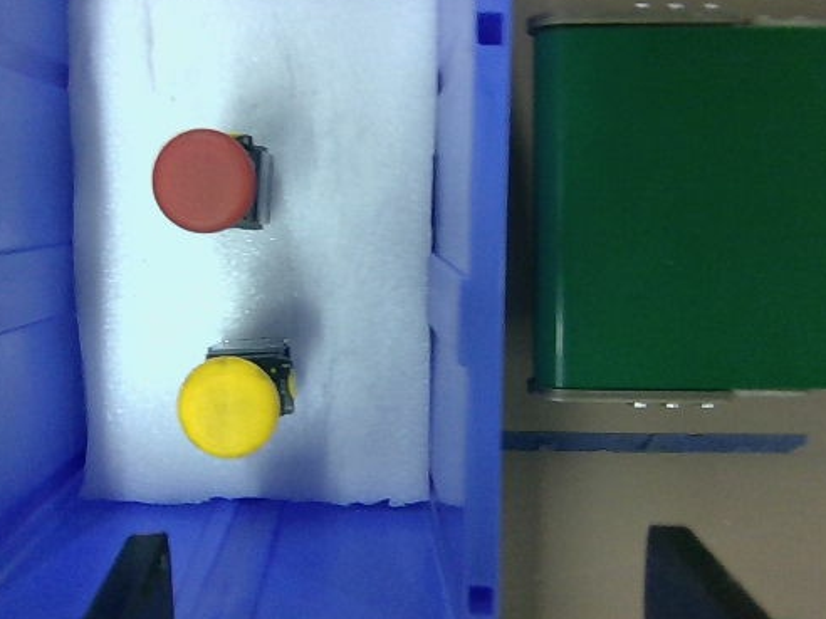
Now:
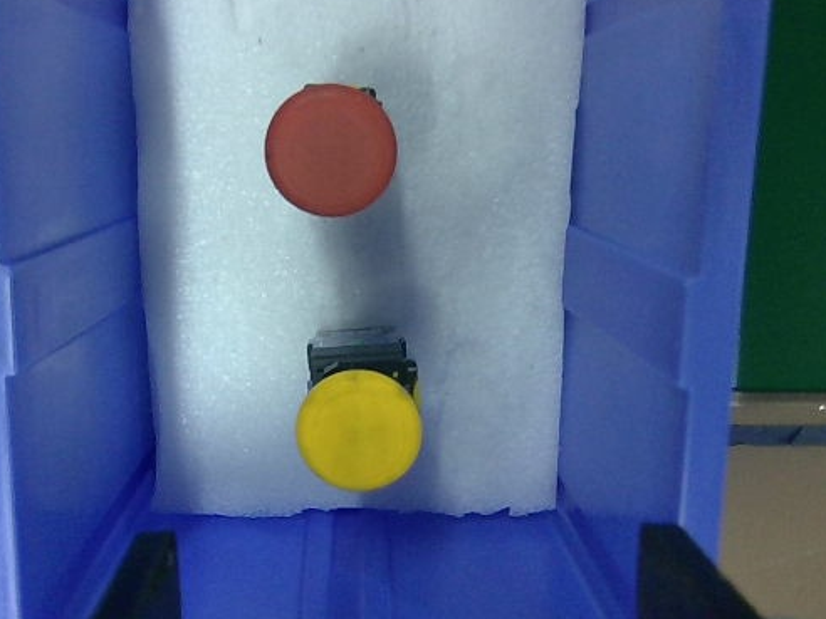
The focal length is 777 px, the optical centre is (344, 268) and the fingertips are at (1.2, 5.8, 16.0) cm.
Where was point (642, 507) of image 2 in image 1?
[459, 492]
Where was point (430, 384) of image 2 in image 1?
[317, 388]
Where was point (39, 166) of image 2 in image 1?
out of view
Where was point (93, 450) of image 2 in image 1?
[24, 435]
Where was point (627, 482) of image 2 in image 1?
[453, 470]
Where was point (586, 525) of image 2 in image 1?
[446, 512]
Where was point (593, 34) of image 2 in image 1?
[442, 94]
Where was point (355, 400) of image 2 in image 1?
[223, 380]
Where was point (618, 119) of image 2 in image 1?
[451, 163]
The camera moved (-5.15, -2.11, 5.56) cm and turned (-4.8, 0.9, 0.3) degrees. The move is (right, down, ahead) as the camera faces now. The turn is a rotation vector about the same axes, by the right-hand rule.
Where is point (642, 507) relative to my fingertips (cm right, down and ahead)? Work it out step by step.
Same point in image 1: (459, 492)
Lens distortion: small
With the camera's turn undone = (459, 492) rotated by (4.8, -0.9, -0.3) degrees = (445, 422)
Shift in x = 445 - 642 = -197 px
Pixels from centre = 445 - 344 = 101 px
Depth = (focal length × move right - pixels from centre × move ahead) / shift = (777 × (-5.15) - 101 × 5.56) / (-197) = (-4001.55 - 561.56) / (-197) = -4563.11 / (-197) = 23.2 cm
Right of the camera = (x - centre x) × depth / focal length = (642 - 344) × 23.2 / 777 = 8.9 cm
Down from the camera = (y - centre y) × depth / focal length = (507 - 268) × 23.2 / 777 = 7.1 cm
Offset = (right, down, depth) - fingertips = (8.9, 7.1, 23.2) - (1.2, 5.8, 16.0) = (7.7, 1.3, 7.2) cm
Between the fingers? no
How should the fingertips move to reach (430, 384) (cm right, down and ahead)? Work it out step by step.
Same point in image 1: (317, 388)
Lens distortion: small
With the camera's turn undone = (317, 388) rotated by (4.8, -0.9, -0.3) degrees = (306, 322)
Shift in x = 306 - 430 = -124 px
Pixels from centre = 306 - 344 = -38 px
Depth = (focal length × move right - pixels from centre × move ahead) / shift = (777 × (-5.15) - (-38) × 5.56) / (-124) = (-4001.55 - (-211.28)) / (-124) = -3790.27 / (-124) = 30.6 cm
Right of the camera = (x - centre x) × depth / focal length = (430 - 344) × 30.6 / 777 = 3.4 cm
Down from the camera = (y - centre y) × depth / focal length = (384 - 268) × 30.6 / 777 = 4.6 cm
Offset = (right, down, depth) - fingertips = (3.4, 4.6, 30.6) - (1.2, 5.8, 16.0) = (2.2, -1.2, 14.6) cm
Between the fingers? no
